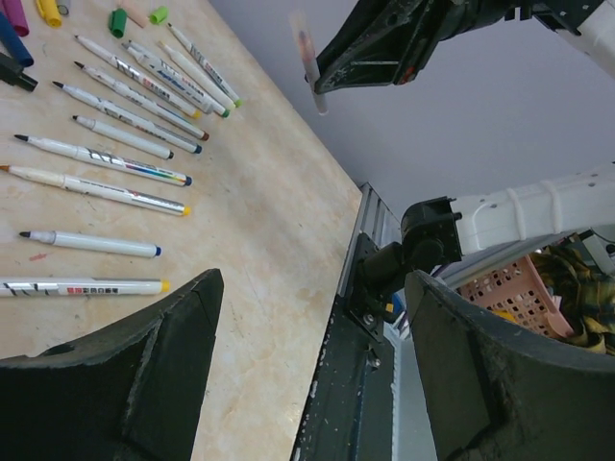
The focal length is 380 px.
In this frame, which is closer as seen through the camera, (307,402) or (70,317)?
(70,317)

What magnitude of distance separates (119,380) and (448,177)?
0.773 meters

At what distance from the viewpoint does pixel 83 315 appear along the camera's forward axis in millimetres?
221

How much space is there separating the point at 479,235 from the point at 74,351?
44.4cm

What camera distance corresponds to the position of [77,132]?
0.286m

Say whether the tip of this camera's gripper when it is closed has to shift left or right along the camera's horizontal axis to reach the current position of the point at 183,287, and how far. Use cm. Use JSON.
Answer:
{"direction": "left", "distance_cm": 4.3}

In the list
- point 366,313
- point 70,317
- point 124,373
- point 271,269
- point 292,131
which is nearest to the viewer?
point 124,373

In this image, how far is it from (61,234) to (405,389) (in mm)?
403

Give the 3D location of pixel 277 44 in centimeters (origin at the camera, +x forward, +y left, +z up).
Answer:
(69.7, 6.6, 34.8)

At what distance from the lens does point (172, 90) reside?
41.6 cm

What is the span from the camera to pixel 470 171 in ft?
2.457

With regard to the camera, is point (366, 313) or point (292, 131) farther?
point (292, 131)

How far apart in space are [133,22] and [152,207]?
26.7 cm

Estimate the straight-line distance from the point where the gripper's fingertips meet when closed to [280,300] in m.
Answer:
0.232

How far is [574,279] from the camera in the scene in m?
0.857

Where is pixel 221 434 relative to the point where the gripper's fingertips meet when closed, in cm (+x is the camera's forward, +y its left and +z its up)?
(10.1, 6.2, -11.8)

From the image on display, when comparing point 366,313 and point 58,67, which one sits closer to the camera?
point 58,67

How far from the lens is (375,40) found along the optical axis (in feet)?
1.018

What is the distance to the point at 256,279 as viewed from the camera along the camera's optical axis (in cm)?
36.2

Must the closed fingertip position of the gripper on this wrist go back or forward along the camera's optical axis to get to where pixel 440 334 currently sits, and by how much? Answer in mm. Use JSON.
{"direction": "back", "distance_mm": 44}

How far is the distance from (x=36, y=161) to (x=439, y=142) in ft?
2.183

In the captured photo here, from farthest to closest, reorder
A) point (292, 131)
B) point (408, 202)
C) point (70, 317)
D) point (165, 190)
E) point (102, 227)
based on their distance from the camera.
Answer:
point (408, 202) > point (292, 131) > point (165, 190) > point (102, 227) > point (70, 317)

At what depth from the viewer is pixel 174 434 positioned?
9.9cm

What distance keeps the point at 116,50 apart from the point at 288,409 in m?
0.382

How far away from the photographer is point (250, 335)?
31.8 cm

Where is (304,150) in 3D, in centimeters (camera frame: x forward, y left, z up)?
(63.0, 1.4, 13.5)

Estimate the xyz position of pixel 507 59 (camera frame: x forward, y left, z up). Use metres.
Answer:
(0.646, -0.340, 0.299)
